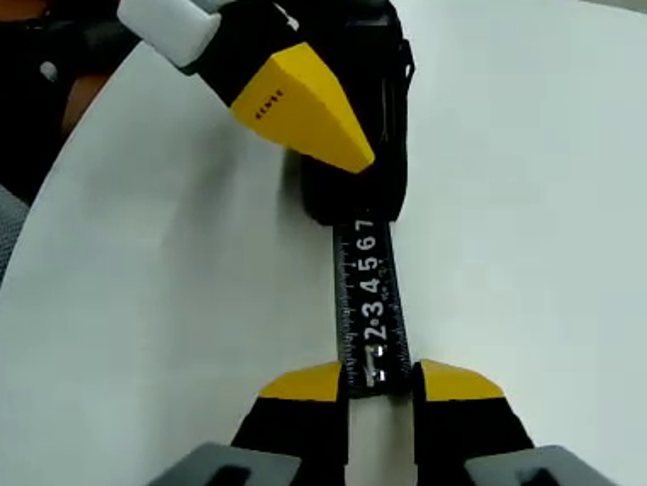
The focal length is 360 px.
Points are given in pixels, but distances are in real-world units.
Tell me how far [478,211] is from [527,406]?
0.09m

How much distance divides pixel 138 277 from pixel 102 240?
0.05 meters

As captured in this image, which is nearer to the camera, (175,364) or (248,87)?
(248,87)

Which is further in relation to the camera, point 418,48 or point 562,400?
point 418,48

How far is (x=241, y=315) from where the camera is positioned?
156mm

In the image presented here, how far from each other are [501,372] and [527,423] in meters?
0.02

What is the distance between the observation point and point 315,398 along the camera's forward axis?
0.09 meters

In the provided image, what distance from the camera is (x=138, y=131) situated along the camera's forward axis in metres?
0.24

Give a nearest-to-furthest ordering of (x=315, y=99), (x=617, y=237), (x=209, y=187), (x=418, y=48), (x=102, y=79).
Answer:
(x=315, y=99) → (x=617, y=237) → (x=209, y=187) → (x=418, y=48) → (x=102, y=79)

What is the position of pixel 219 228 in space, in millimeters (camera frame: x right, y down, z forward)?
(-54, -6, 182)

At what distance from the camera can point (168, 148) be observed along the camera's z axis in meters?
0.23

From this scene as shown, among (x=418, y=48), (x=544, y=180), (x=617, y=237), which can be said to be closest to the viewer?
(x=617, y=237)

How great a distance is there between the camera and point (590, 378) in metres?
0.11

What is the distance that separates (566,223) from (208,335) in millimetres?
177

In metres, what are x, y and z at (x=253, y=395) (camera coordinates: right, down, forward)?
(-0.030, 0.062, 0.136)

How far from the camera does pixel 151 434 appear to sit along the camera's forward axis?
13.2 cm

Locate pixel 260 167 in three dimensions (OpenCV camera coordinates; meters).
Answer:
(-0.036, -0.042, 0.199)

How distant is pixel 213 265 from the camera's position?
6.72 inches

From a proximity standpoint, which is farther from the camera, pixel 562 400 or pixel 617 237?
pixel 617 237

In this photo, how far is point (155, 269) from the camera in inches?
6.92

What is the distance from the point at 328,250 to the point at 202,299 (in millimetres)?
64

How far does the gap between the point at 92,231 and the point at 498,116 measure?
26.8 cm

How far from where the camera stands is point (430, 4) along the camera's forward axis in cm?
28.6
